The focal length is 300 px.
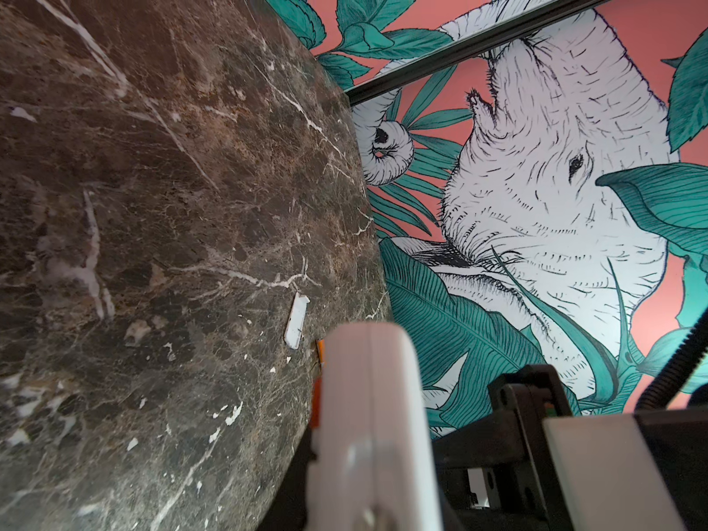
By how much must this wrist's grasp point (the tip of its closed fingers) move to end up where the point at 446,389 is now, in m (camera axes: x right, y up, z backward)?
(0.251, -0.265, -0.723)

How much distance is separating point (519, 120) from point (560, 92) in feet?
0.315

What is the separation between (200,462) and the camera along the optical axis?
21.3 centimetres

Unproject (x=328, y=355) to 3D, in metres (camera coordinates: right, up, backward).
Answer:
(-0.007, -0.022, -0.080)

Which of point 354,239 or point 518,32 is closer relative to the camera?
point 354,239

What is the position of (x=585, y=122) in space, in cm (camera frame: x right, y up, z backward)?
(51.7, 29.9, -65.3)

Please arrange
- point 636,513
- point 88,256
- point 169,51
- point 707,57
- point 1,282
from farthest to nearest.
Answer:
point 707,57, point 169,51, point 88,256, point 1,282, point 636,513

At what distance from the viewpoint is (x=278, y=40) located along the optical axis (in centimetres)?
43.9

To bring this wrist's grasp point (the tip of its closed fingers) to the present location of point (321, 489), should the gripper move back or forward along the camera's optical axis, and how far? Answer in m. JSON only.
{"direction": "back", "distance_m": 0.034}

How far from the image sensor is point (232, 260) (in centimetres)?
27.4

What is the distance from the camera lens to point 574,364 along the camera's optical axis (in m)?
0.713

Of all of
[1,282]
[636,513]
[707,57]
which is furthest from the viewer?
[707,57]

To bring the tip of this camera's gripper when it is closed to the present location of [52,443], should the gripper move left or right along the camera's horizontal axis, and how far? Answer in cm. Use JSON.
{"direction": "left", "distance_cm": 14.3}

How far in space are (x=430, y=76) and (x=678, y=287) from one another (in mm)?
707

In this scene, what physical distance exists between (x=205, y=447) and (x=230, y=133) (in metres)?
0.262

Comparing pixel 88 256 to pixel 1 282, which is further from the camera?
pixel 88 256

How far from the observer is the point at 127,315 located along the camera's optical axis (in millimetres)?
184

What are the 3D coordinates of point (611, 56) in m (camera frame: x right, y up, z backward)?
(0.556, 0.421, -0.626)

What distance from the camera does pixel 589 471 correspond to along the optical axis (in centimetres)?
8.0

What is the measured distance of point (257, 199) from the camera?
324 millimetres

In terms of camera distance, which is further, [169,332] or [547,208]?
[547,208]

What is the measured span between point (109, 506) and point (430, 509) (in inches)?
7.51

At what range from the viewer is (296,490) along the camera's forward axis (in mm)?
66

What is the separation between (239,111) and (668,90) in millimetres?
841

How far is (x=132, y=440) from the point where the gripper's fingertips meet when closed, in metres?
0.158

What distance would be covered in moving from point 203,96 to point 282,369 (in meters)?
0.260

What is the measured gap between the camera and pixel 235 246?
282mm
